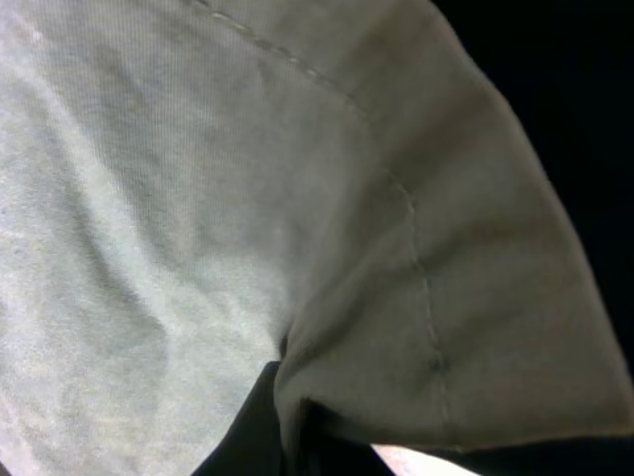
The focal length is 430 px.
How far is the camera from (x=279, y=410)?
0.071 m

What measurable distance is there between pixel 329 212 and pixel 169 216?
1.61 inches

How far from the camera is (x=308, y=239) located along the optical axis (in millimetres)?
97

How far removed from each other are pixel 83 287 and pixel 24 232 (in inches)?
0.90

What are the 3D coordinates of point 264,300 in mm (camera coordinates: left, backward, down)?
(13, -107, 16)

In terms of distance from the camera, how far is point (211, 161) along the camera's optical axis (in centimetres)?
9.6

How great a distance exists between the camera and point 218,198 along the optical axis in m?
0.100

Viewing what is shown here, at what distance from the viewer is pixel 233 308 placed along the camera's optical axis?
11.1cm

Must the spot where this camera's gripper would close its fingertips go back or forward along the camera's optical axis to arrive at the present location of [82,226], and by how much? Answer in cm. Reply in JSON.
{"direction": "forward", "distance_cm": 1.8}

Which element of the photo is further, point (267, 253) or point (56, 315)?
point (56, 315)

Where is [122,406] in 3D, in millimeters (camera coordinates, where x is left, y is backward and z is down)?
(63, -135, 54)

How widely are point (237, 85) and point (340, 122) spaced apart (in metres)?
0.023

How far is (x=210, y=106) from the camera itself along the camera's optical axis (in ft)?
0.300

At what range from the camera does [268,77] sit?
0.087 metres

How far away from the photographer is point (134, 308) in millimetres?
120

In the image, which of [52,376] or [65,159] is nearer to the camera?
[65,159]

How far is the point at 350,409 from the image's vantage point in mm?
79

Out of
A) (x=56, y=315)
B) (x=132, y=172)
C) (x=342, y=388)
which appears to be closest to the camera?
(x=342, y=388)

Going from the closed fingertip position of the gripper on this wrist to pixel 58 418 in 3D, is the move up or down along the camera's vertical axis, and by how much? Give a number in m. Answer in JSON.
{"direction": "down", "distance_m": 0.027}

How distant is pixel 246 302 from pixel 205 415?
0.149ft

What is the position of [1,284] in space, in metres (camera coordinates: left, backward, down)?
(0.097, -0.126, 0.014)

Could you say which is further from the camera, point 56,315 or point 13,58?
point 56,315

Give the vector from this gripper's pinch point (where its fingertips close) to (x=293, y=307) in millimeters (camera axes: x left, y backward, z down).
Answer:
(1, -8, -18)

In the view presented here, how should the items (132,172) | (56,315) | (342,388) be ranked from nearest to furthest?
(342,388), (132,172), (56,315)

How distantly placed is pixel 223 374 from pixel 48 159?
0.244 feet

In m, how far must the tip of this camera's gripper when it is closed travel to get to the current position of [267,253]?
0.033
